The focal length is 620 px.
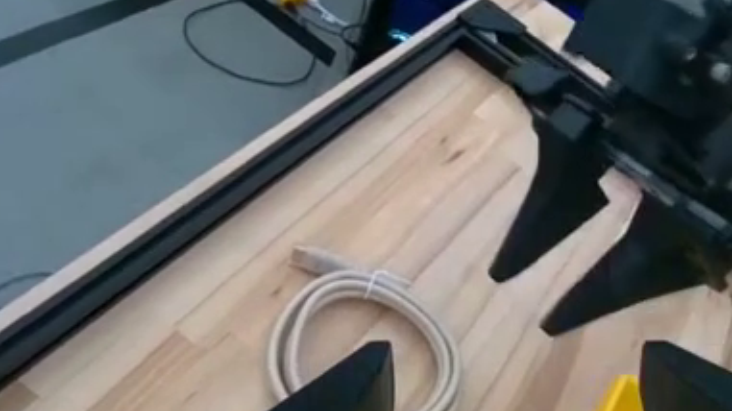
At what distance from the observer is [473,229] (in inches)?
20.55

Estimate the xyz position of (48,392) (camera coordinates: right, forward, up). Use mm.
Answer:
(-178, 376, -108)

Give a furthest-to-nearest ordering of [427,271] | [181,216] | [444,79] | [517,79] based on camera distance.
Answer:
[444,79]
[427,271]
[181,216]
[517,79]

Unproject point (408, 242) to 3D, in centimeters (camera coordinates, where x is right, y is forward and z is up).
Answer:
(3.5, 49.8, -3.0)

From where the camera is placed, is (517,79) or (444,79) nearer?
(517,79)

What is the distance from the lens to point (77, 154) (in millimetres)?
1538

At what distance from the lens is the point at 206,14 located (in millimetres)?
1948

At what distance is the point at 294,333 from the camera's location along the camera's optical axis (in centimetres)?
41.5

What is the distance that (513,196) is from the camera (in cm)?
55.8

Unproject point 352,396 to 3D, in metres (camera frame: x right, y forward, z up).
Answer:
(-0.002, 0.082, -0.025)

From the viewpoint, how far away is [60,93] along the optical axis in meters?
1.637

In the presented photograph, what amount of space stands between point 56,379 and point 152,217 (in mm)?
121

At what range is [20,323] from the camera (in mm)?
385

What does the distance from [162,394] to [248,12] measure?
176.5cm

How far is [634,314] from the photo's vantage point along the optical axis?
1.661ft

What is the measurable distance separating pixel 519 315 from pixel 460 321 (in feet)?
0.173

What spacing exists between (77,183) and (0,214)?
0.516ft

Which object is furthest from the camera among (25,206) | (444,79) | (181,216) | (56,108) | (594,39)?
(56,108)

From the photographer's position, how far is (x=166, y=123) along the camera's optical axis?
5.435ft

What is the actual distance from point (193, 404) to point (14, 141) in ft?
4.392

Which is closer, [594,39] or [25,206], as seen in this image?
[594,39]

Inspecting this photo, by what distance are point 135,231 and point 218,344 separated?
0.310ft

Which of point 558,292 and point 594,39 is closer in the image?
point 594,39
